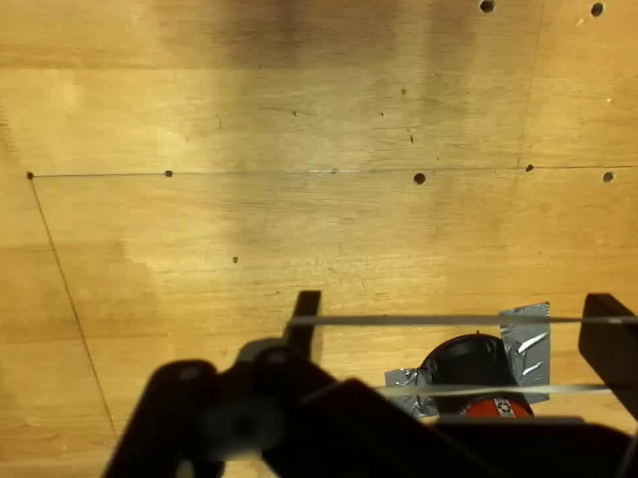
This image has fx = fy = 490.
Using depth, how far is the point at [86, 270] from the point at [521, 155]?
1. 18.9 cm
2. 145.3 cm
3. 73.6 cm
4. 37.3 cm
4
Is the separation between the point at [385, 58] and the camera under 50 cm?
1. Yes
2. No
1
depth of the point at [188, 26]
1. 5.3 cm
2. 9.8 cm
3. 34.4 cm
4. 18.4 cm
3
